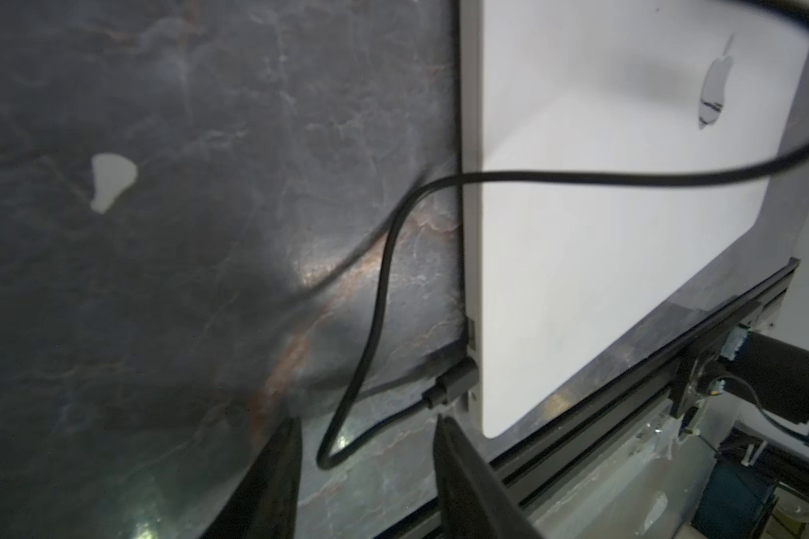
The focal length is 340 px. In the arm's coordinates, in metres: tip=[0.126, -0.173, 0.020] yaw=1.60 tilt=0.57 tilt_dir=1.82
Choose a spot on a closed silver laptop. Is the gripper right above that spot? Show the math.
Closed silver laptop: pixel (618, 206)
Going straight down, the gripper lands at: (343, 399)
Offset right in the picture ≈ 0.121 m
Offset up in the picture ≈ 0.044 m
Picture right, in the arm's axes = (cos(yaw), sin(yaw)) = (cos(1.60), sin(1.60)) = (-0.029, 1.000)
Picture up, in the arm's axes = (-sin(yaw), cos(yaw)) = (-1.000, -0.029)
Move = offset right * picture right + offset up * picture up = 0.121 * (-0.029, 1.000) + 0.044 * (-1.000, -0.029) = (-0.048, 0.120) m
Target = tip + move = (0.126, -0.173) + (-0.048, 0.120) = (0.078, -0.053) m
Length of the move = sqrt((-0.048)^2 + 0.120^2) = 0.129 m
Lined up (within 0.02 m)? 0.129 >= 0.02, so no
